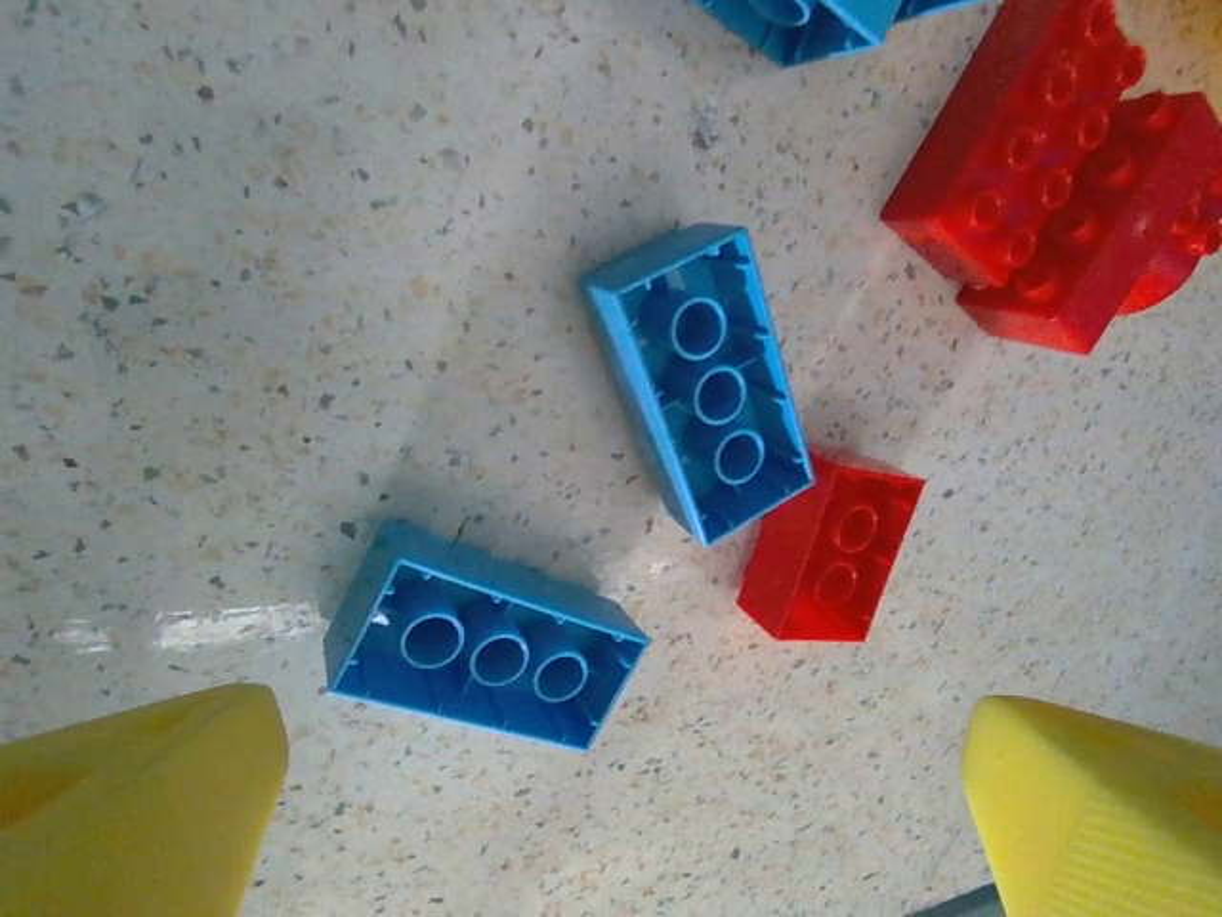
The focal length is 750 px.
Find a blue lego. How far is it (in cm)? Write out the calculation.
Position in the image: (684, 323)
Endpoints: (628, 410), (780, 358)
Apparent span = √((780 - 628)² + (410 - 358)²) = 161 px
Real span ≈ 3.5 cm
Depth = focal length × real span / apparent span = 750 × 3.5 / 161 = 16.3 cm
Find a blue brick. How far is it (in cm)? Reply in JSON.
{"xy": [791, 29], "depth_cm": 15.7}
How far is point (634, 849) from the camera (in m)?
0.227
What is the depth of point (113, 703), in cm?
15.2
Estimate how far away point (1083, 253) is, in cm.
18.1
